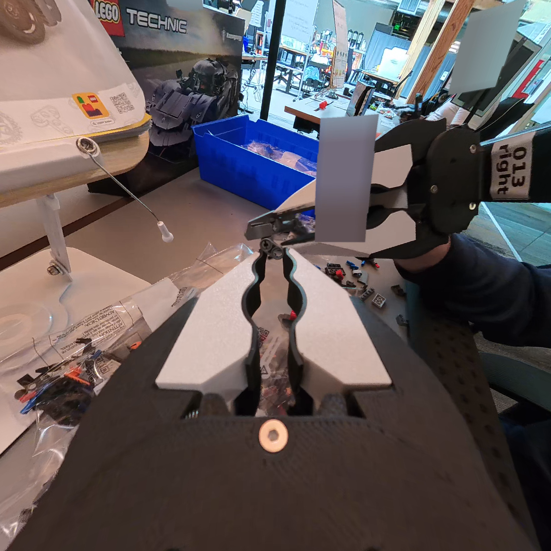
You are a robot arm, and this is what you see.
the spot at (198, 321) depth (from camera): 8.3 cm
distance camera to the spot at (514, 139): 14.7 cm
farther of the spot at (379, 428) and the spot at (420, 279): The spot at (420, 279)
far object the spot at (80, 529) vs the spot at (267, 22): The spot at (267, 22)
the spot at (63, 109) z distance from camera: 15.8 cm
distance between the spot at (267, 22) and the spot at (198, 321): 620.5 cm
